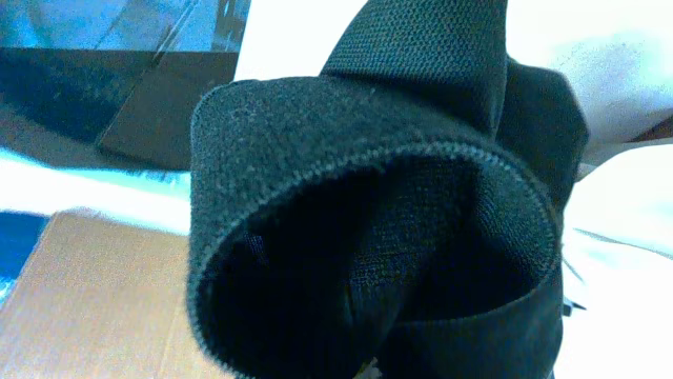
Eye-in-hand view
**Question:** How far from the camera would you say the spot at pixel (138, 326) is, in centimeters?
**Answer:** 42.0cm.

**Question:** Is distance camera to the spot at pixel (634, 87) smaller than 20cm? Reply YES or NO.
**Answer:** NO

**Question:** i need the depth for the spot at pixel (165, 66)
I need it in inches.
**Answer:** Close to 24.1in.

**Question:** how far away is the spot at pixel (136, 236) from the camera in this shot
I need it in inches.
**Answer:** Approximately 18.6in.

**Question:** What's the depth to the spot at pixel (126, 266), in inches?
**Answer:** 17.7in.

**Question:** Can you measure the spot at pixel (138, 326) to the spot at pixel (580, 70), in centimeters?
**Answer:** Straight line: 54.2cm.

